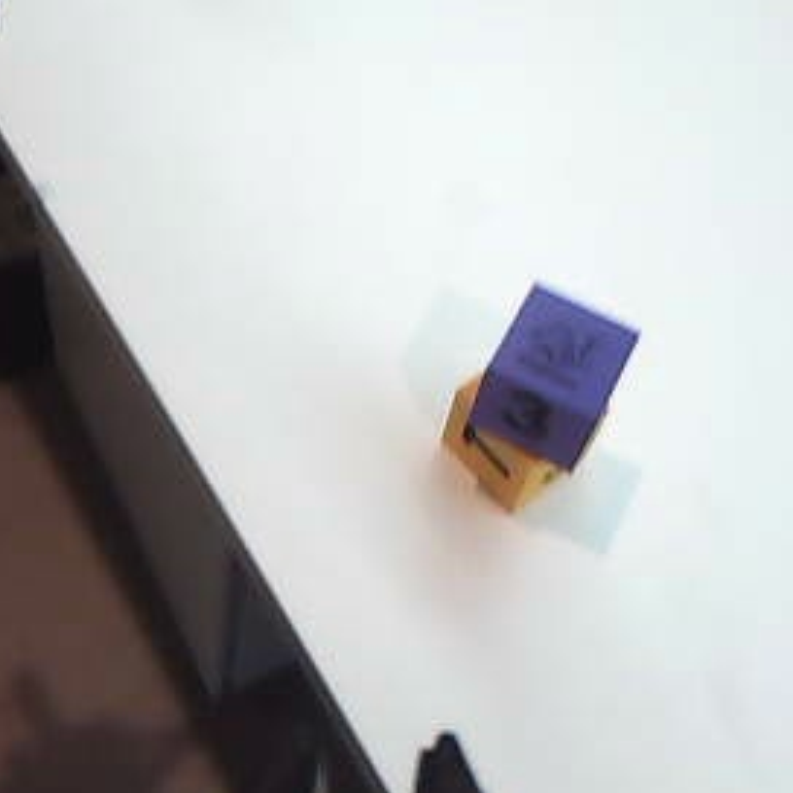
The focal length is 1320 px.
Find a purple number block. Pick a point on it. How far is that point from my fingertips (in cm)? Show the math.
Where the fingertips would meet: pixel (370, 786), depth: about 9.6 cm
Purple number block: pixel (546, 389), depth: about 53.2 cm
Forward = object depth - fingertip depth = 53.2 - 9.6 = 43.6 cm
Right of the fingertips: about 3.0 cm
Down from the fingertips: about 1.1 cm
Straight-line distance = sqrt(forward^2 + right^2 + down^2) = sqrt(43.6^2 + 3.0^2 + 1.1^2) = 43.7 cm
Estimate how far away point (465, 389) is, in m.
0.616
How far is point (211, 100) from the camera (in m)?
0.713
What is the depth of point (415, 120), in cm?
73.1
